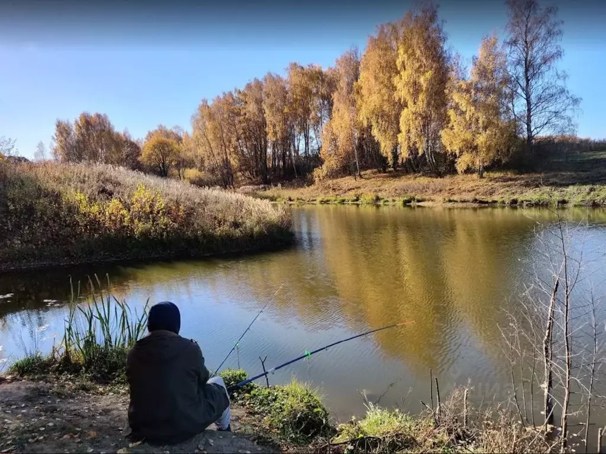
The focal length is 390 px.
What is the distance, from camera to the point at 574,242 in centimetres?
1127

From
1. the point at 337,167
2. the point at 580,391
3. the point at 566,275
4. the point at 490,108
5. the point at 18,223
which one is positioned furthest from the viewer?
the point at 337,167

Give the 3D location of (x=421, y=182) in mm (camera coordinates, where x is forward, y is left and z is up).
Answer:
(29422, -8888, 3355)

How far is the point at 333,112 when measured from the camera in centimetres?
3788

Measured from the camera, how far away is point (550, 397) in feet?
13.3

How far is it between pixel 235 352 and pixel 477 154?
2458 centimetres

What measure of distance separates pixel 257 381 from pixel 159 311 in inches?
119

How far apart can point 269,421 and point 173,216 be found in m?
12.8

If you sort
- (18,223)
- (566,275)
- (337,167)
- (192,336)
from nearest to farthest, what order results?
(566,275) → (192,336) → (18,223) → (337,167)

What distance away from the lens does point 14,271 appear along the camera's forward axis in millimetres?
12914

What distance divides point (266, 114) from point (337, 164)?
1096cm

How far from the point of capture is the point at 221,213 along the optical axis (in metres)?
16.1

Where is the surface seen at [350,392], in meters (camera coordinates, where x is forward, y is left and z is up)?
(5.11, -0.62, -2.15)

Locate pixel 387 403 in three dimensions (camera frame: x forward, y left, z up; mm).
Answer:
(4805, -1038, -2159)

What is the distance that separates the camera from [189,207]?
16.3 metres

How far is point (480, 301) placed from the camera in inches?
320

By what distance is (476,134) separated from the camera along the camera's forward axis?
26016 millimetres

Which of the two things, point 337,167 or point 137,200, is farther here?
point 337,167

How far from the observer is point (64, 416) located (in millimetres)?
3691

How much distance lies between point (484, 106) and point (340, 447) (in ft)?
86.6

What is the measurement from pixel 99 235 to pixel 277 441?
12973 millimetres

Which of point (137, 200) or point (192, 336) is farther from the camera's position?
point (137, 200)

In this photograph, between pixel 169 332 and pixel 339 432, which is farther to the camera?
pixel 339 432
